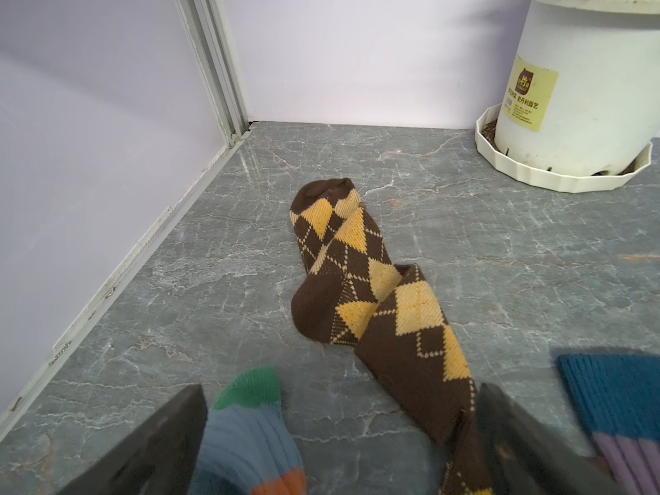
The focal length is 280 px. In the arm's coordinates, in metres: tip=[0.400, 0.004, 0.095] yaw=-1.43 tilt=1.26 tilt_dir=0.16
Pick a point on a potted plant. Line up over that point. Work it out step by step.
Potted plant: pixel (602, 97)
Spot straight below the gripper: (342, 455)
Error right in the picture: about 0.220 m
Error up in the picture: about 0.206 m
Picture right, in the arm's axes = (cos(yaw), sin(yaw)) = (cos(-1.43), sin(-1.43)) = (0.140, -0.990)
Picture up, in the arm's axes = (-sin(yaw), cos(yaw)) = (0.990, 0.140)
Move = error right * picture right + error up * picture up = 0.220 * (0.140, -0.990) + 0.206 * (0.990, 0.140) = (0.235, -0.189) m
New position = tip + move = (0.400, 0.004) + (0.235, -0.189) = (0.635, -0.185) m
Distance to move = sqrt(0.235^2 + (-0.189)^2) = 0.302 m
Lined up before moving (within 0.02 m)? 0.302 >= 0.02, so no
